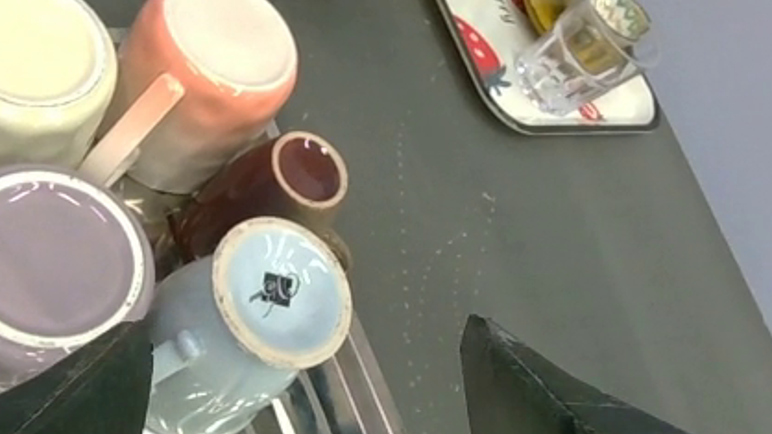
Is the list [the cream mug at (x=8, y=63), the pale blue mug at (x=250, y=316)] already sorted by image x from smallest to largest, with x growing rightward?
yes
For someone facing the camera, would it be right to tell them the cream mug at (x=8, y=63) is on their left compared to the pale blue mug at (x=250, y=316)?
no
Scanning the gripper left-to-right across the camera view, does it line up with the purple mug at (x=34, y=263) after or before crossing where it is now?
before
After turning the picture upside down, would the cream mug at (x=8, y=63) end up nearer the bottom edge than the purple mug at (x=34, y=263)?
yes
